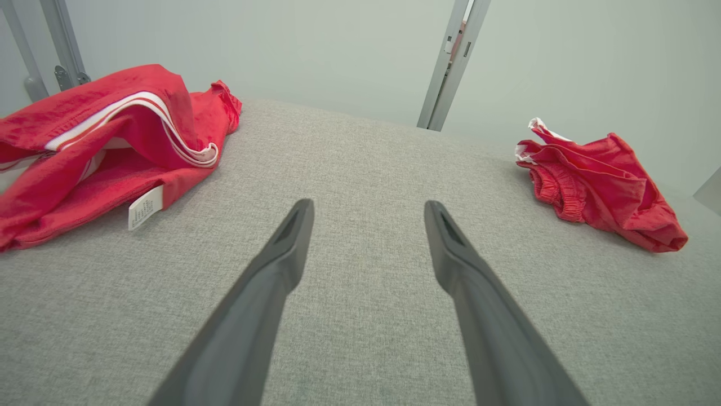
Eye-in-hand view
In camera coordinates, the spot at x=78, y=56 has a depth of 72.6 cm.
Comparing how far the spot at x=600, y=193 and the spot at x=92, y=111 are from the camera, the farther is the spot at x=600, y=193.
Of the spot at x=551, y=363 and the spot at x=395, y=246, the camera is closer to the spot at x=551, y=363.
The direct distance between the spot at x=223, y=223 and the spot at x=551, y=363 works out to 23.3 cm.
